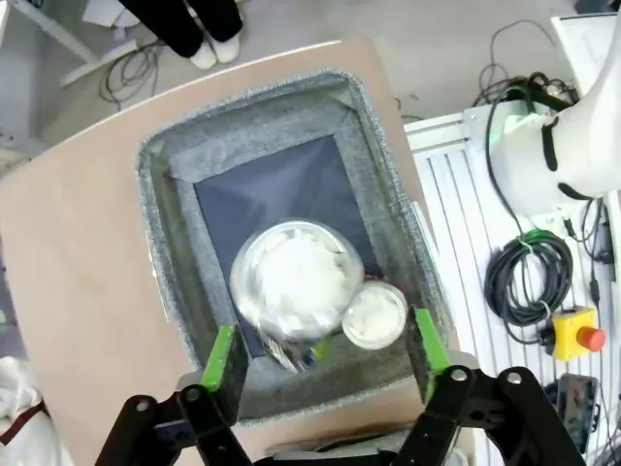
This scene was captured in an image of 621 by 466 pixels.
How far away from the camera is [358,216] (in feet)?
1.192

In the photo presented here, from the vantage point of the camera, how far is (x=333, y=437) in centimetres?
36.7

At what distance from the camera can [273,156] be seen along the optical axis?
1.197 ft

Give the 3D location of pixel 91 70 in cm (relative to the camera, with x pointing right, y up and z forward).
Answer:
(-94.7, 72.6, 119.3)

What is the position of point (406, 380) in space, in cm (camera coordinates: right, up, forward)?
(8.3, -12.3, 28.1)

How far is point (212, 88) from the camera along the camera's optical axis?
1.248 feet

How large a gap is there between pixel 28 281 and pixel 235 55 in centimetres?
110.3

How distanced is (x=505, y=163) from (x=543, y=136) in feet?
0.350

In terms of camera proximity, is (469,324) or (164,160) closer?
(164,160)

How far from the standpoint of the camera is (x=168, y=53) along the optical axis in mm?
1198

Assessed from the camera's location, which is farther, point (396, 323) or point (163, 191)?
point (163, 191)

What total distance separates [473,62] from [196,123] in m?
1.278

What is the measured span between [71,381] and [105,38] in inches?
57.47

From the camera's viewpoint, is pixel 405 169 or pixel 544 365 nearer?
pixel 405 169

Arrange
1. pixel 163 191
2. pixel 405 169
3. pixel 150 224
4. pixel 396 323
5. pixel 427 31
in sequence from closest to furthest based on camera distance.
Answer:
pixel 396 323 < pixel 150 224 < pixel 163 191 < pixel 405 169 < pixel 427 31

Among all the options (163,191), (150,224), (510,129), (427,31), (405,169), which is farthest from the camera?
(427,31)

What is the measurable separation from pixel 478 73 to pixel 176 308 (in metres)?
1.367

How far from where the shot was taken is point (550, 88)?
1.388 feet

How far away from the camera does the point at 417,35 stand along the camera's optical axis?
3.881 feet

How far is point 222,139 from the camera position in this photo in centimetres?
35.1

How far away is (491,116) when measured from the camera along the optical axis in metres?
0.479

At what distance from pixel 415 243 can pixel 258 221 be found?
6.35 inches

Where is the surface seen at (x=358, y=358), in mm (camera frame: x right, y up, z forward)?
(50, -126, 353)
